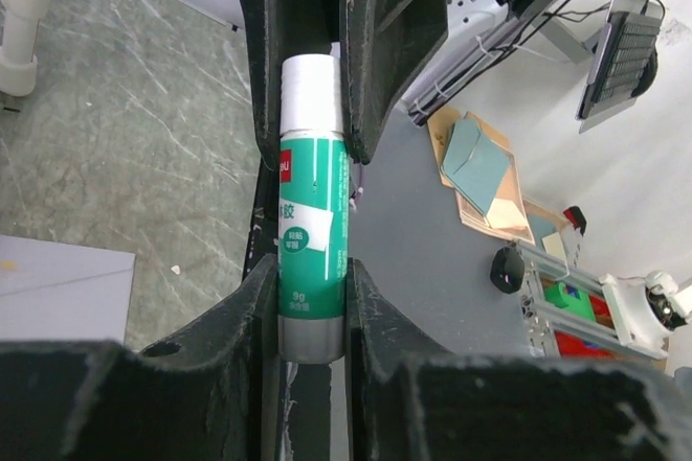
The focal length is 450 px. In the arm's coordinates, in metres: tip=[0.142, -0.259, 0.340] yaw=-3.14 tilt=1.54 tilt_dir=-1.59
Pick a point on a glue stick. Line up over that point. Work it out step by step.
Glue stick: at (313, 160)
Going straight down, the gripper lands at: (123, 435)
Offset right in the image ≈ -0.023 m, ignoring height (the point only appears right of the landing spot because of the viewpoint)
Offset up in the image ≈ 0.005 m
Image right, in the arm's axes = (cos(yaw), sin(yaw)) = (cos(-3.14), sin(-3.14)) = (-1.000, -0.002)
Image up, in the arm's axes = (-sin(yaw), cos(yaw)) = (0.002, -1.000)
Move = offset right × image right + offset up × image up = -0.023 × (-1.000, -0.002) + 0.005 × (0.002, -1.000) = (0.023, -0.005) m
Goal = tip + move = (0.142, -0.259) + (0.023, -0.005) = (0.165, -0.264) m
Distance to move = √(0.023² + (-0.005)²) = 0.024 m
Lined up already (within 0.02 m)? 0.024 ≥ 0.02, so no
